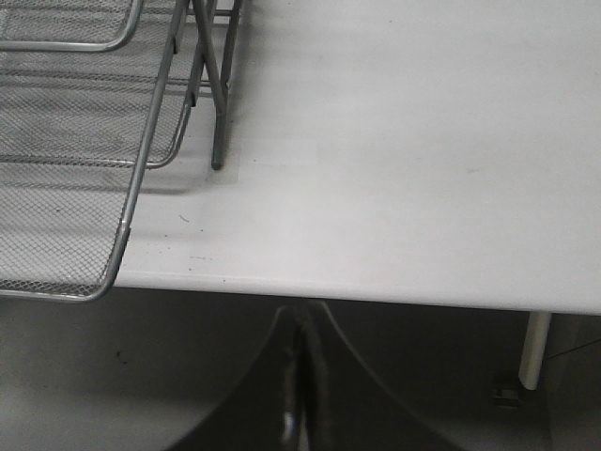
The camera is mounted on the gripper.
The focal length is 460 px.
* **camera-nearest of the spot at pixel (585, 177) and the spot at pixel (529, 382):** The spot at pixel (585, 177).
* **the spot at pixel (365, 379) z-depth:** 3.1 in.
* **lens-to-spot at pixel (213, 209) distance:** 16.8 in.
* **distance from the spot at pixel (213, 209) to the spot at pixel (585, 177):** 13.5 in.
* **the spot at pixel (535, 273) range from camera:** 15.3 in.
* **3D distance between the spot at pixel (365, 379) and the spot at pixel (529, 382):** 40.0 in.
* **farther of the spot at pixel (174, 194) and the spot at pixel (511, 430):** The spot at pixel (511, 430).
